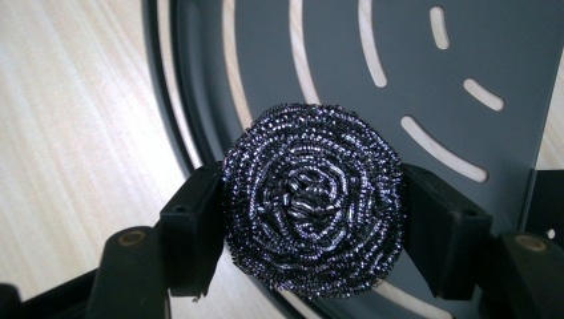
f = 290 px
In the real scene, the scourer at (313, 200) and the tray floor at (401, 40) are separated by 13.0 centimeters, point to point.
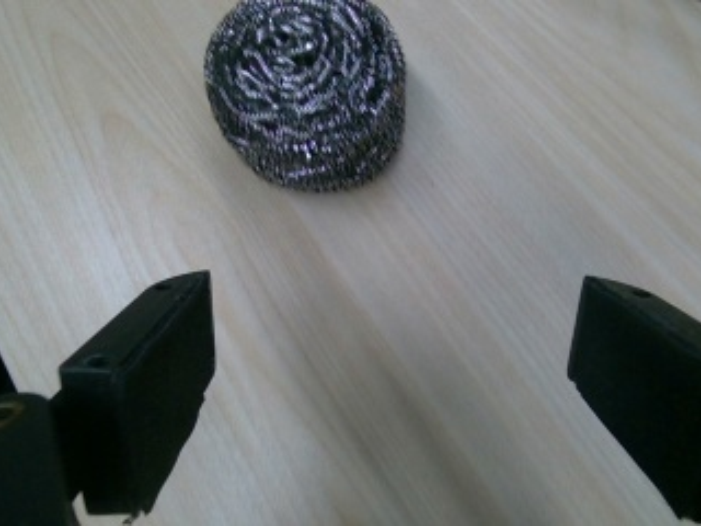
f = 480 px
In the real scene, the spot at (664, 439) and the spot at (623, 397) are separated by 1.0 centimeters, point to point.
